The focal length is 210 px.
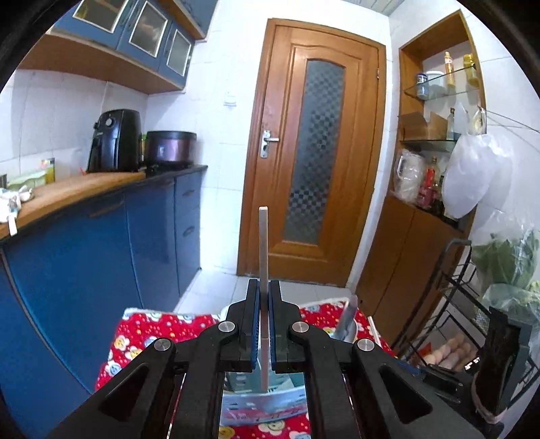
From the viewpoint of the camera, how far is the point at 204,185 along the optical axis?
134.8cm

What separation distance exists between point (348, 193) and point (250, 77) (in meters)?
1.01

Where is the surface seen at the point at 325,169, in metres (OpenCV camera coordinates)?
(0.388, -0.403, 1.281)

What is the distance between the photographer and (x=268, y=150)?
1247 millimetres

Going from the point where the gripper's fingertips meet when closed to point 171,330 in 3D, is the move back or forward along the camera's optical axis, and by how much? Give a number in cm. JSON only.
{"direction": "forward", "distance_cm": 23.3}

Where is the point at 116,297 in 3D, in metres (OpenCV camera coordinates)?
(-0.515, 0.226, 0.559)

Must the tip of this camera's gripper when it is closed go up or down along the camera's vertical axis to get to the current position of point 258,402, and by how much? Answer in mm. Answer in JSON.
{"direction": "down", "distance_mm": 152}

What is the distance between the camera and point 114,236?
541 millimetres

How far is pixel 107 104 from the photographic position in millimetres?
751

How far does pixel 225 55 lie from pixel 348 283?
6.322 feet

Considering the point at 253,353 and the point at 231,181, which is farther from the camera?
the point at 231,181

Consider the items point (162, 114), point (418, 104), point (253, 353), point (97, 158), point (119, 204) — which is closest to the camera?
point (253, 353)

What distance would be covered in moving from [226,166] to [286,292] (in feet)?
3.16

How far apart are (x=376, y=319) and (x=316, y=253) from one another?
641mm

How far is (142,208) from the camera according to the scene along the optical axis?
0.70 metres

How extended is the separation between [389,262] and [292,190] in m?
0.76

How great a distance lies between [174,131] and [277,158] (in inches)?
25.39

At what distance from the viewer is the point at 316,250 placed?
147.3 cm

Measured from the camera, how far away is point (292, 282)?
1571 mm

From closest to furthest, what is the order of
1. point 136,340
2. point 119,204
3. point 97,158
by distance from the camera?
point 136,340 → point 119,204 → point 97,158

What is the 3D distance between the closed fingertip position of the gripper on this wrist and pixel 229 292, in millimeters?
1329

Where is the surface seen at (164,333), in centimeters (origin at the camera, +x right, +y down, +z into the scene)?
(-20.7, 20.7, 35.3)

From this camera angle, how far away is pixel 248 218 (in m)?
1.41

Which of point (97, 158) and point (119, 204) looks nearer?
point (119, 204)

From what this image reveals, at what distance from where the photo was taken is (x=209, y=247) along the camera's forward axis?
1.51 metres

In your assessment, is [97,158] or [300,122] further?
[300,122]

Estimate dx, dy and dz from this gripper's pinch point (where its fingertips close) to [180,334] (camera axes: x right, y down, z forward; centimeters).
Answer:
(-17.3, 17.3, 23.1)
